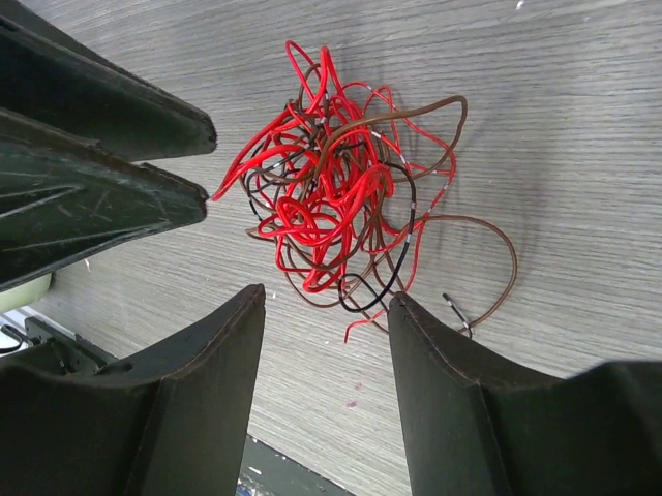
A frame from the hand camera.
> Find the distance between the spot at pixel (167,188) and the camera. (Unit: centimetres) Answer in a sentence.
From the viewpoint of this photo, the spot at pixel (167,188) is 12.2 cm away.
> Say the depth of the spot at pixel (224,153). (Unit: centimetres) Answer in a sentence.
The spot at pixel (224,153) lies at roughly 27.9 cm from the camera.
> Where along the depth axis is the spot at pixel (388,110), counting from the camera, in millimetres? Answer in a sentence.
The spot at pixel (388,110) sits 206 mm from the camera.
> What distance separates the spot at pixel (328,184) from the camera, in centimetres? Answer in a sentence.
The distance from the camera to the spot at pixel (328,184) is 17.7 cm.
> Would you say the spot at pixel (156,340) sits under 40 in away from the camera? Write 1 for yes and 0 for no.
1
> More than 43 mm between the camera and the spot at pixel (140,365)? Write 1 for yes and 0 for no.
1
